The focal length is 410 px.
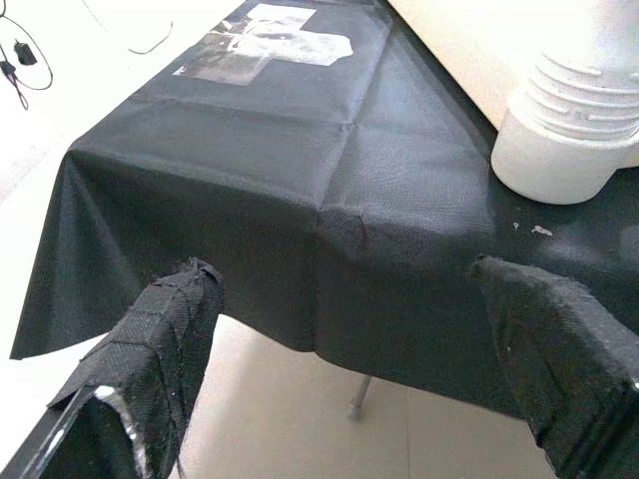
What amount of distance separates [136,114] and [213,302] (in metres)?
0.24

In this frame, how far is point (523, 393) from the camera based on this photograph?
0.267 ft

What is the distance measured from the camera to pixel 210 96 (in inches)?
11.62

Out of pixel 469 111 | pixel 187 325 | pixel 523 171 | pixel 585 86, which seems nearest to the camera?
pixel 187 325

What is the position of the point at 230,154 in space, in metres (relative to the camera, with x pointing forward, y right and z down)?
(0.251, -0.056, -0.054)

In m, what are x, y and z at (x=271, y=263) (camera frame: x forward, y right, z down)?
(0.248, -0.030, 0.014)

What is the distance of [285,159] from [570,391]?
20.5 cm

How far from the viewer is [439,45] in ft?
1.05

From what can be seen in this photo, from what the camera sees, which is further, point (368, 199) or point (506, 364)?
point (368, 199)

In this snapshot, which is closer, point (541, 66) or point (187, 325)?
point (187, 325)

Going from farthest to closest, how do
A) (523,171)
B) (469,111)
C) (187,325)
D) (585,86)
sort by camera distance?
(469,111), (523,171), (585,86), (187,325)

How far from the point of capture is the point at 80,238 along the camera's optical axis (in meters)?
0.27

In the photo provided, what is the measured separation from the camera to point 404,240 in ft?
0.69

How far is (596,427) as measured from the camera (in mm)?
62

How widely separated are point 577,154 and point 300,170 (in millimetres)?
143

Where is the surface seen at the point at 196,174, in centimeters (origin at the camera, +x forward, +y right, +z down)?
(23.9, -7.3, -4.0)

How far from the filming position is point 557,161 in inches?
7.65

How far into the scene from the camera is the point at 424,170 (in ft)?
0.79

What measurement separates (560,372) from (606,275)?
0.15 meters

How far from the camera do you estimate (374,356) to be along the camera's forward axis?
0.861 ft

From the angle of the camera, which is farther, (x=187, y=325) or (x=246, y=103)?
(x=246, y=103)

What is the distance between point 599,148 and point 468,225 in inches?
2.65

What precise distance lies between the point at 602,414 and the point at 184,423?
0.233 feet
